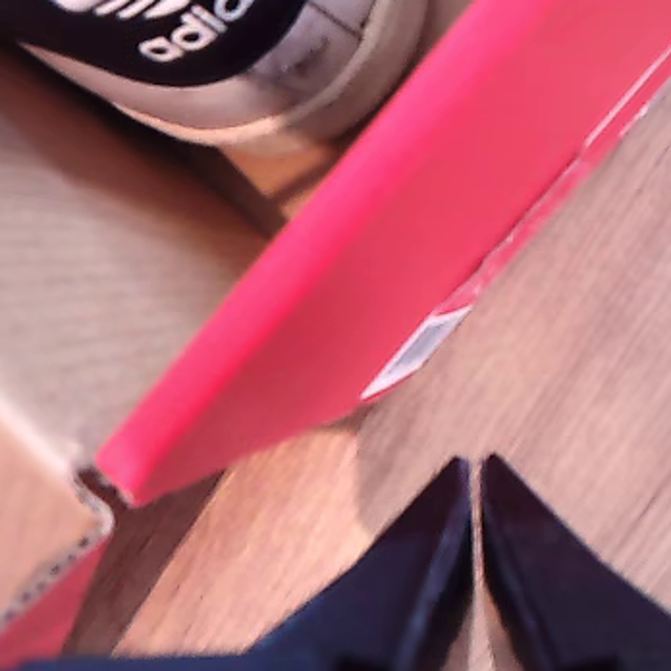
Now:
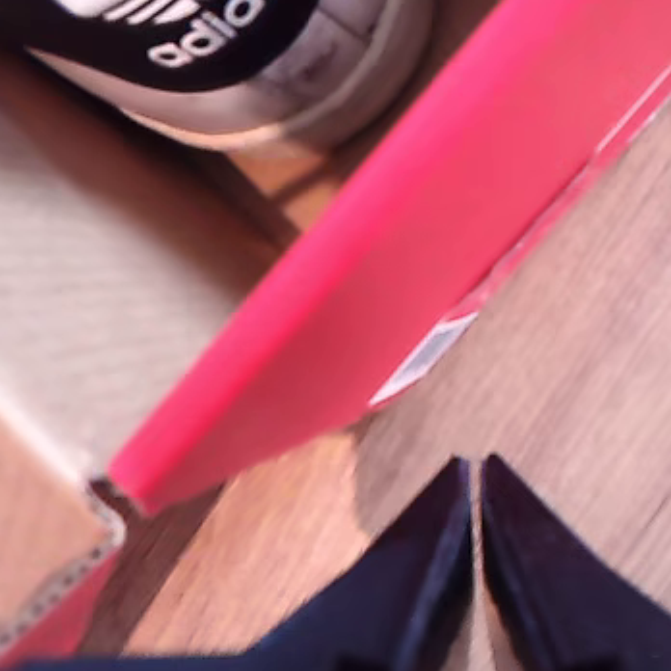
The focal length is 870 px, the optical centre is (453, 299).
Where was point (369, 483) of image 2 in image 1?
[363, 476]
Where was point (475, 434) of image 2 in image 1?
[468, 428]
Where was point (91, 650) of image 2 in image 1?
[88, 647]
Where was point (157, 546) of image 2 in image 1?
[153, 539]
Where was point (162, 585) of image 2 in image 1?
[159, 578]
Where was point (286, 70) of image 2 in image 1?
[277, 64]
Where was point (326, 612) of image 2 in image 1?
on the gripper
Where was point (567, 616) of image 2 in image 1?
on the gripper
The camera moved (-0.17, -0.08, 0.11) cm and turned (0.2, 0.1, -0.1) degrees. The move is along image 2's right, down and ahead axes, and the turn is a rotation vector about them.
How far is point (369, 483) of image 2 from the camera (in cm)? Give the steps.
Same point in image 1: (363, 476)
Lens distortion: small
Without the rotation = (363, 476) rotated by (-0.2, -0.1, 0.1) degrees = (361, 479)
Disparity in x = 361 − 369 = -8 px, too small to triangulate
Depth ≈ 20.7 cm
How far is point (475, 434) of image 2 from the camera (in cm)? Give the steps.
Same point in image 1: (468, 428)
Lens distortion: small
Without the rotation = (468, 428) rotated by (-0.2, -0.1, 0.1) degrees = (466, 431)
Disparity in x = 466 − 475 = -9 px, too small to triangulate
Depth ≈ 20.1 cm
